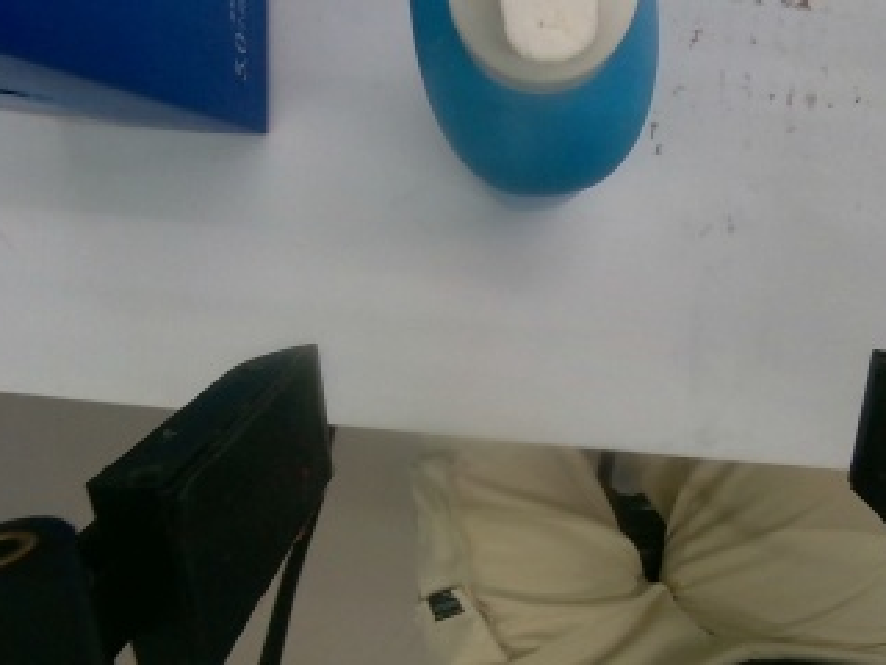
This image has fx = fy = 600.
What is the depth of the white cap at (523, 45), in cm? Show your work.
True size ~ 2.5 cm
Edge pixels: (466, 45), (616, 45)
Size in the image = 616 - 466 = 150 px
Distance = focal length * true size / size in the image = 600 * 2.5 / 150 = 10.0 cm
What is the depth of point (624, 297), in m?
0.305
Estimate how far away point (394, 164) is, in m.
0.287
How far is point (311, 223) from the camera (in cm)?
29.1
